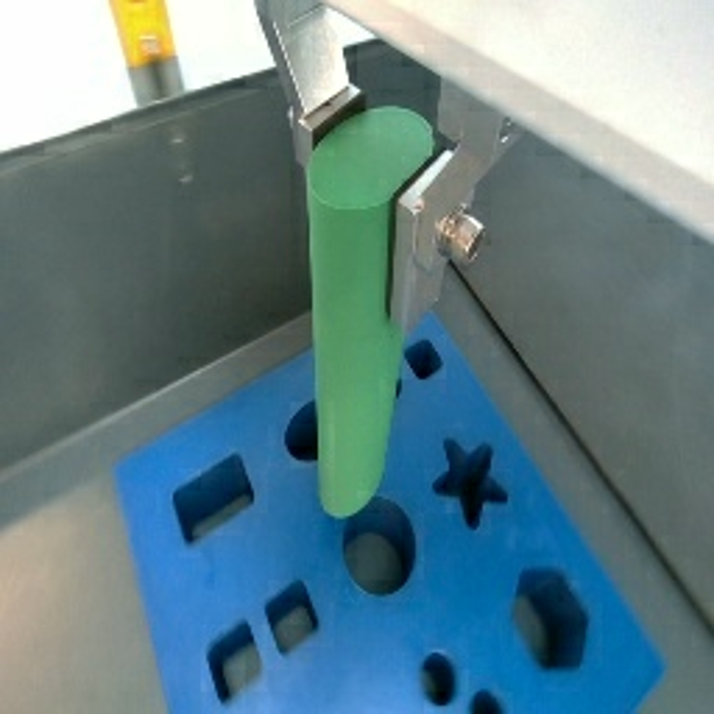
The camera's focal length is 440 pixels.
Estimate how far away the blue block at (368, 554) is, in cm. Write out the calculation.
Actual span ≈ 23.9 cm
Opposite edges: (147, 610), (558, 507)
Apparent span = √((558 − 147)² + (610 − 507)²) = 424 px
Distance = focal length × actual span ÷ apparent span = 440 × 23.9 ÷ 424 = 24.8 cm
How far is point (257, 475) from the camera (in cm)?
26.2
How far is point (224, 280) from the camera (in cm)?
33.2
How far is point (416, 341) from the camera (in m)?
0.315
